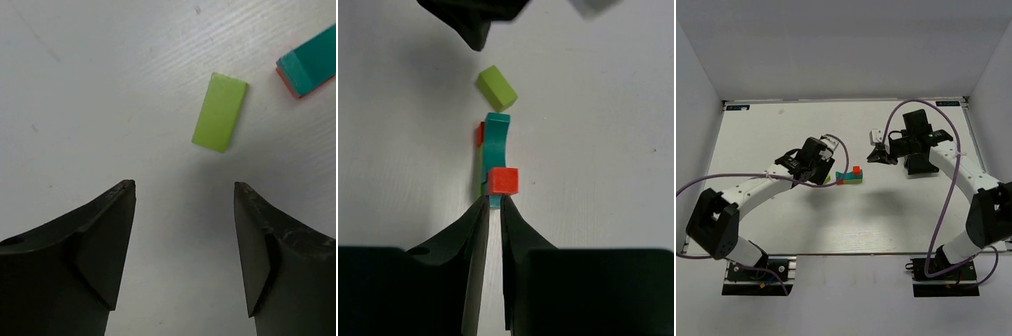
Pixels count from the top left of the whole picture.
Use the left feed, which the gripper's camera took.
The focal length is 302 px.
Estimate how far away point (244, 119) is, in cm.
22.4
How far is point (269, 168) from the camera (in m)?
0.228
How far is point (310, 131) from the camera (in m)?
0.217
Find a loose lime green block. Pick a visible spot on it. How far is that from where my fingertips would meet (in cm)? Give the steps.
Where the fingertips would meet: pixel (182, 188), depth ≈ 14.9 cm
Loose lime green block: pixel (219, 112), depth ≈ 20.2 cm
Forward = object depth − fingertip depth = 20.2 − 14.9 = 5.3 cm
Right of the fingertips ≈ 2.3 cm
Down from the fingertips ≈ -4.5 cm
Straight-line distance = √(forward² + right² + down²) = √(5.3² + 2.3² + (-4.5)²) = 7.3 cm
